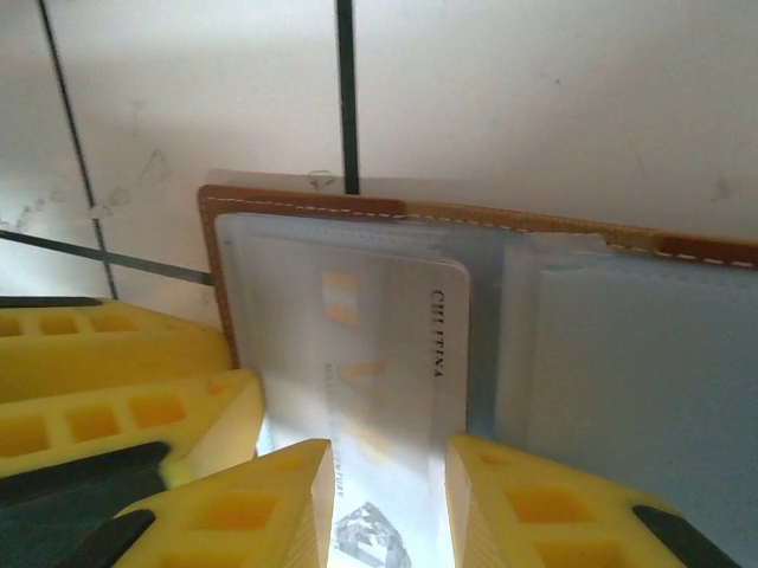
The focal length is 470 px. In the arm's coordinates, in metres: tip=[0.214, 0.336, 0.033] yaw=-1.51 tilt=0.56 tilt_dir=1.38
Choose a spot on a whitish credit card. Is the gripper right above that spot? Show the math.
Whitish credit card: at (357, 349)
Spot straight below the gripper: (424, 420)
Error right in the image ≈ -0.018 m
Error up in the image ≈ 0.014 m
Image right, in the arm's axes = (cos(yaw), sin(yaw)) = (cos(-1.51), sin(-1.51)) = (0.061, -0.998)
Image up, in the arm's axes = (-sin(yaw), cos(yaw)) = (0.998, 0.061)
Move = error right × image right + error up × image up = -0.018 × (0.061, -0.998) + 0.014 × (0.998, 0.061) = (0.013, 0.019) m
New position = tip + move = (0.214, 0.336) + (0.013, 0.019) = (0.227, 0.355) m
Distance to move = √(0.013² + 0.019²) = 0.023 m
Lined up (within 0.02 m)? 0.023 ≥ 0.02, so no
